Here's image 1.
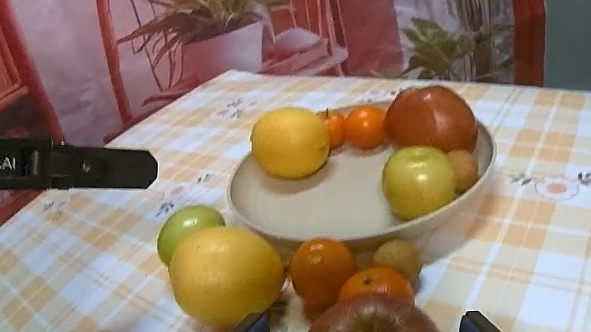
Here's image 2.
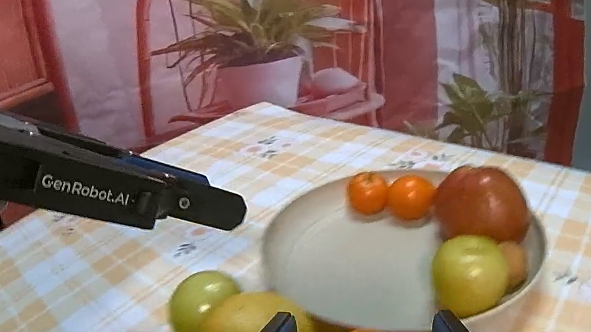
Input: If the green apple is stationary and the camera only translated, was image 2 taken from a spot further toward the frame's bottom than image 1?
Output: no
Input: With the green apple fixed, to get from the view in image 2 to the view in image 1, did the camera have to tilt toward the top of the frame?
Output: no
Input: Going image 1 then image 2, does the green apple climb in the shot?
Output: no
